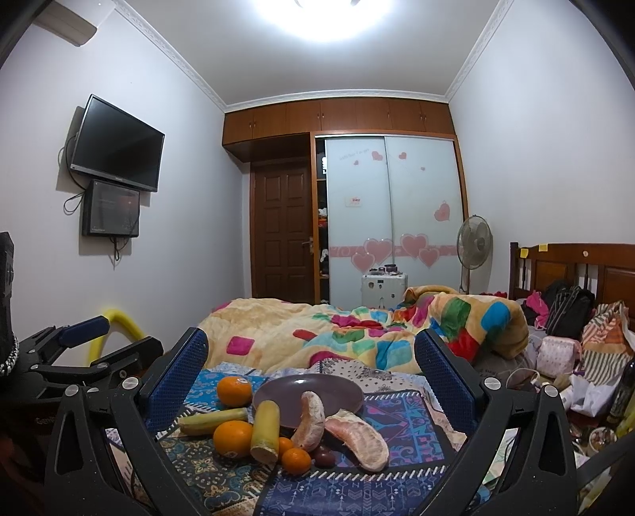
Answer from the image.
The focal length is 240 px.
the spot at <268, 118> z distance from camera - 8 ft.
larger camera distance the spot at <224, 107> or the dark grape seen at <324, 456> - The spot at <224, 107>.
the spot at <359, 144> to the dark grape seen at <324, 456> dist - 8 ft.
